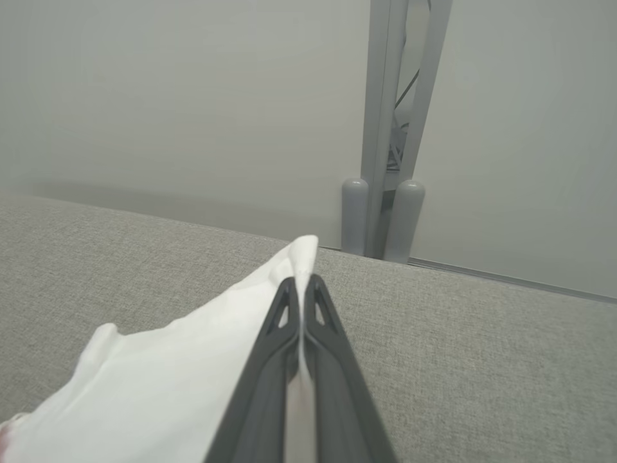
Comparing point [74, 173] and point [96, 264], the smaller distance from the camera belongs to point [96, 264].
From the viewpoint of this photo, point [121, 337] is 0.174 meters away.
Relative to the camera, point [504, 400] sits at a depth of 0.145 meters.
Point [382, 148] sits 0.423 meters from the camera.
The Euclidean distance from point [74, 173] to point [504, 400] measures 0.817 meters.
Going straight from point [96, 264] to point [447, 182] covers 0.406 meters.
